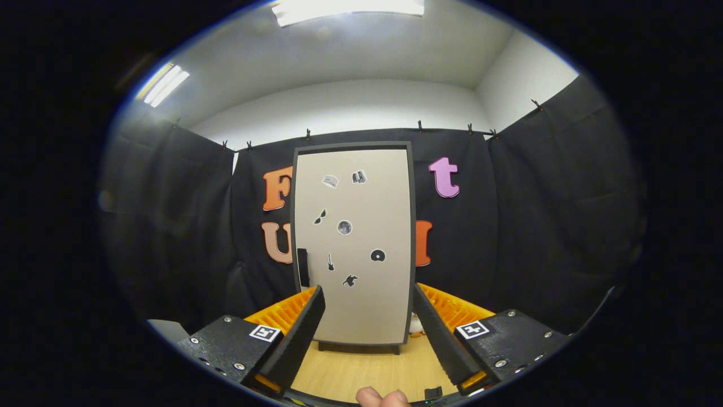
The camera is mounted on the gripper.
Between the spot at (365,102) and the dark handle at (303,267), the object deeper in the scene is the spot at (365,102).
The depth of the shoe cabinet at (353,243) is 16.3 inches.
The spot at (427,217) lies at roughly 41.3 inches from the camera.
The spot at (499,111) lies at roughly 44.2 inches from the camera.
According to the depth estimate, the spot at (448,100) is 54.8 inches from the camera.
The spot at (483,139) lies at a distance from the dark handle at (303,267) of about 54.9 inches.
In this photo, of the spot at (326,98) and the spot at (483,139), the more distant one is the spot at (326,98).
